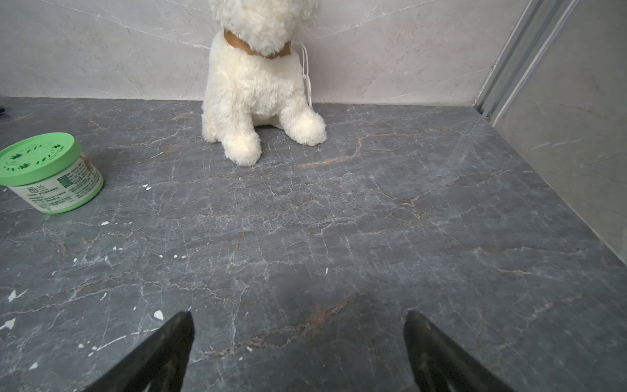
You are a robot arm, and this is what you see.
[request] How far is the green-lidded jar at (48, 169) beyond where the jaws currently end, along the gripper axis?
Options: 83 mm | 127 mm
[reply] 127 mm
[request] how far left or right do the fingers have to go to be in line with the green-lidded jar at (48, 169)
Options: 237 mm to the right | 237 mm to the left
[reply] 237 mm to the left
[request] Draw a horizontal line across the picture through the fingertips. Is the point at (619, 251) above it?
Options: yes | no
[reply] yes
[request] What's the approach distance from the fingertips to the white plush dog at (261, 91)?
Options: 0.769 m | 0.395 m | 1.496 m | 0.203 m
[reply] 0.203 m
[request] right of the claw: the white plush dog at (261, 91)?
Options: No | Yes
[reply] No
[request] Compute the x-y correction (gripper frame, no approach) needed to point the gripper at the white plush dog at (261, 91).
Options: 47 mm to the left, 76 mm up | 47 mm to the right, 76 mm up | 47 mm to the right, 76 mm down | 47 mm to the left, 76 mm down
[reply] 47 mm to the left, 76 mm up
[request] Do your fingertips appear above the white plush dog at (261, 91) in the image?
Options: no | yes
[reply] no
